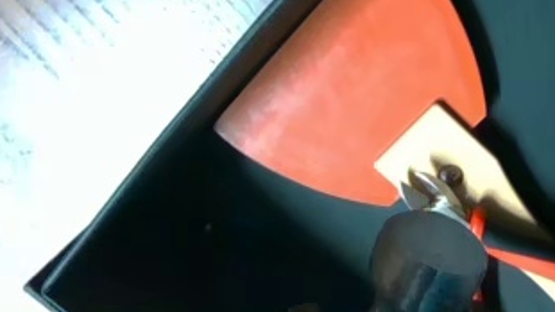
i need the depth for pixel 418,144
I'd estimate 21.0 centimeters.
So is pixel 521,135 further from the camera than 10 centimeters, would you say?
Yes
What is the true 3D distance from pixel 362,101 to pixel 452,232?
Estimated: 12.6 centimeters.
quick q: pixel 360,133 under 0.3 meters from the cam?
Yes
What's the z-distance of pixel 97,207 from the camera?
About 26.9 centimeters from the camera.
